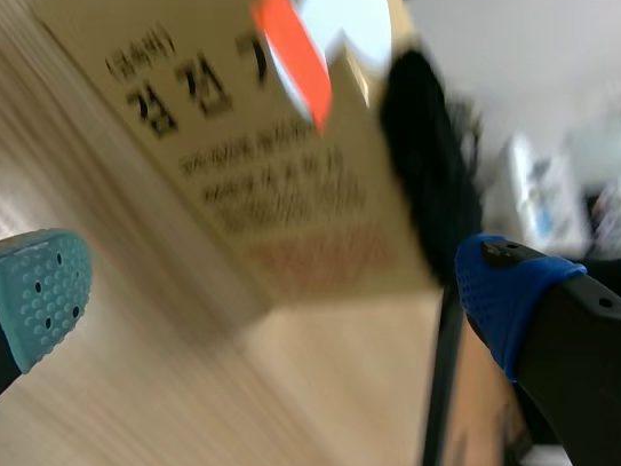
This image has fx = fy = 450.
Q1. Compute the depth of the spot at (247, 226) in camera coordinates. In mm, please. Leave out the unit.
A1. 207

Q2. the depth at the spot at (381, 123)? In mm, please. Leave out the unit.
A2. 154

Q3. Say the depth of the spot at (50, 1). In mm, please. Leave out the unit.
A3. 157

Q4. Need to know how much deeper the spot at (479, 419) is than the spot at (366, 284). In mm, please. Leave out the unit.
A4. 397

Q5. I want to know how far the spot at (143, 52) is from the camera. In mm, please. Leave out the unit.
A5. 158

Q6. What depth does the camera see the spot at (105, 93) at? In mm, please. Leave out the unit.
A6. 177

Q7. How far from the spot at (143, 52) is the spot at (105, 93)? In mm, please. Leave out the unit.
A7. 30

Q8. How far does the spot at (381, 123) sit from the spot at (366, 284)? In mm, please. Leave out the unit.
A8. 81

